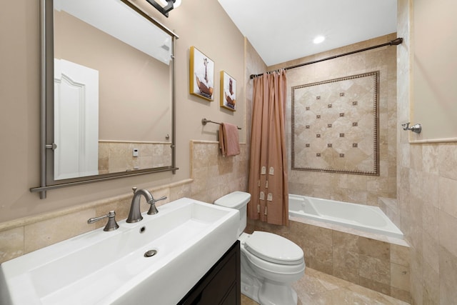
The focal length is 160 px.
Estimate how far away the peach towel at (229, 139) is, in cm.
154.9
